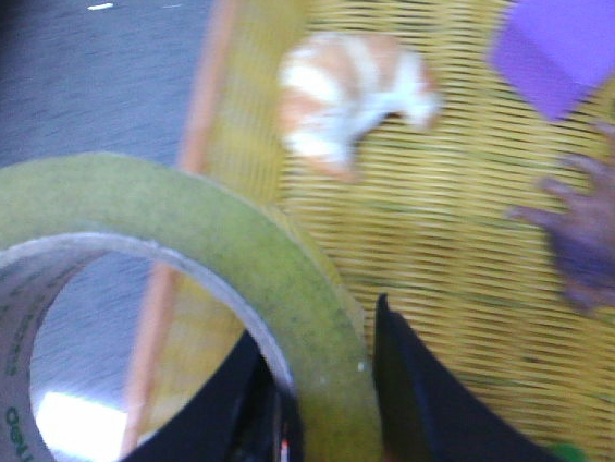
What is the depth value of the surface at <373, 274> (m)?
0.332 m
If I'm looking through this camera, how far away is the surface at <288, 172> (m)?
0.348 m
does the surface at <250, 373> sit further than 0.04 m away from the lens
Return a boolean.
true
How far away does the surface at <483, 239> sit from the point where this was shot (m)?
0.334 m
